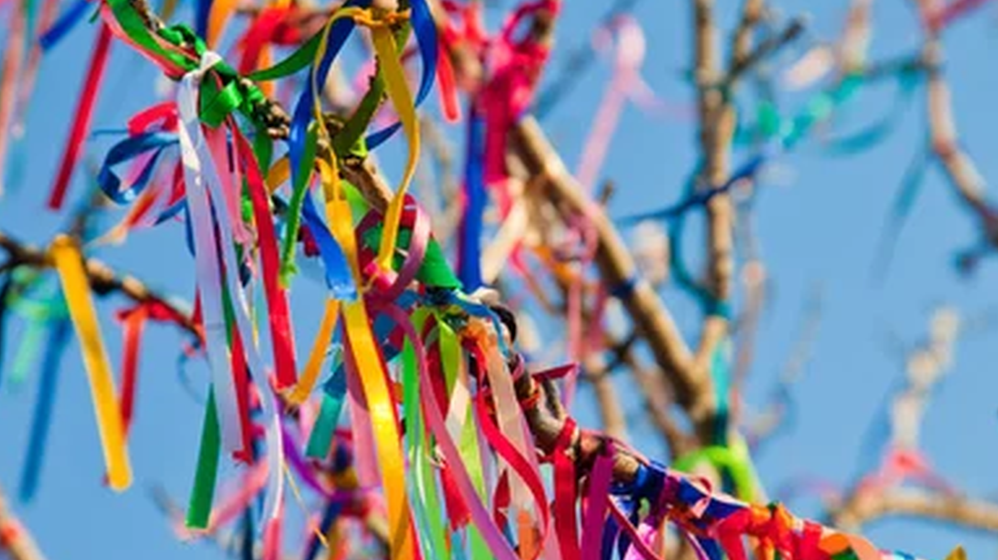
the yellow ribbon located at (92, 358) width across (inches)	0.5
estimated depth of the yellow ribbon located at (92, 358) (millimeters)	1236
